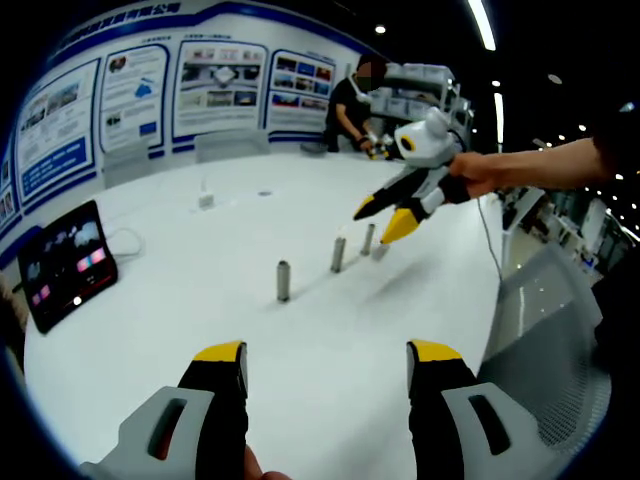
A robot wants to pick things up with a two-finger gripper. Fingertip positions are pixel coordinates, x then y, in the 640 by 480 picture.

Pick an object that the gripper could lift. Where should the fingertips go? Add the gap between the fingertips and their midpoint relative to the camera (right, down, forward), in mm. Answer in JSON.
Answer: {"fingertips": [[324, 260], [350, 253]], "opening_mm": 46, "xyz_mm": [21, 17, 305]}

